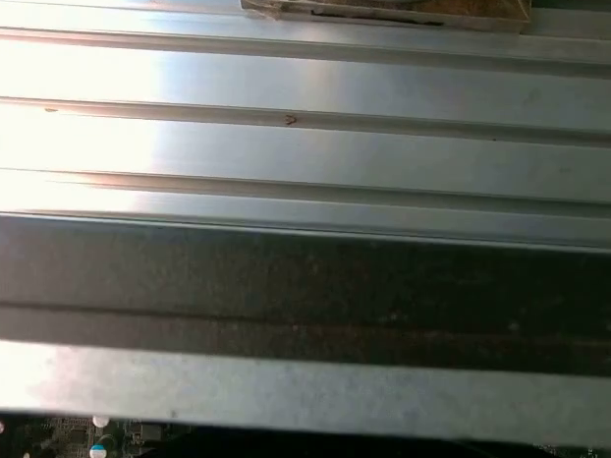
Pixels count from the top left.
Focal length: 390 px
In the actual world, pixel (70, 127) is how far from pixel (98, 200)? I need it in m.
0.04 m.
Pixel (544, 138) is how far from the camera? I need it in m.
0.21 m.
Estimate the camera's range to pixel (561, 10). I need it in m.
0.22 m.
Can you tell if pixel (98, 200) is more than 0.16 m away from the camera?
Yes.
